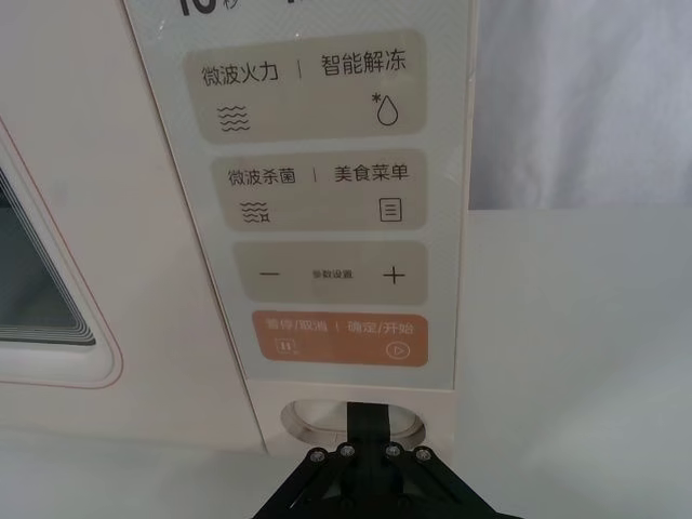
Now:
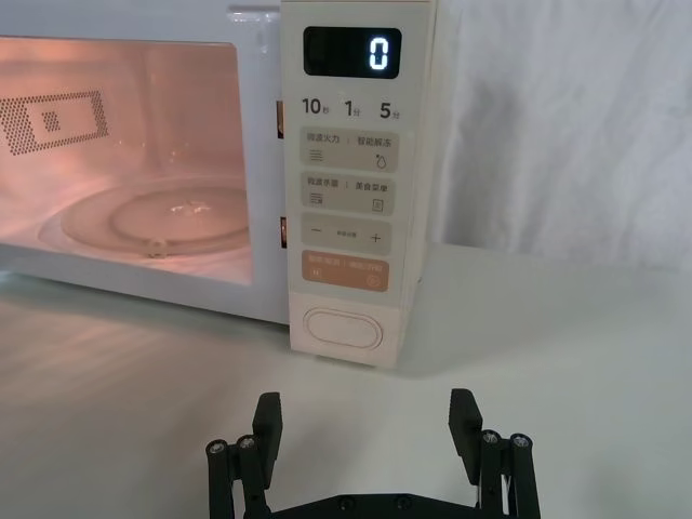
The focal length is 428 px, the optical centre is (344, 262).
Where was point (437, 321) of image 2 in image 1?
[489, 346]
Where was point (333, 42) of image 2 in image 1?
out of view
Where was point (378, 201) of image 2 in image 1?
[392, 201]
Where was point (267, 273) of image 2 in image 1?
[199, 353]
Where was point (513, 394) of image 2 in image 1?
[655, 478]
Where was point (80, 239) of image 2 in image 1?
out of view
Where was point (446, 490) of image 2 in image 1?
out of view
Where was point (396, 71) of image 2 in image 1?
out of view
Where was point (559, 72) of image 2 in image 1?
out of view
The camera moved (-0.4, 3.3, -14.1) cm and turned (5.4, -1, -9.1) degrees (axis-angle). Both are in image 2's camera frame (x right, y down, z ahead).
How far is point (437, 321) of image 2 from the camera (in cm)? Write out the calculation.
Match in image 1: (489, 346)
Lens distortion: small
With the camera's turn undone = (489, 346) rotated by (-5.4, 1, 9.1) degrees = (482, 413)
Parallax in y = 413 - 321 = 92 px
Pixels from centre = 413 - 262 = 151 px
Depth = (focal length * move down - pixels from centre * move ahead) / parallax = (428 * 3.3 - 151 * (-14.1)) / 92 = (1412.4 - (-2129.1)) / 92 = 3541.5 / 92 = 38.5 cm
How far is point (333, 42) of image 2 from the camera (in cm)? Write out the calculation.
Match in image 1: out of view, so can't triangulate
Estimated depth: about 22.4 cm
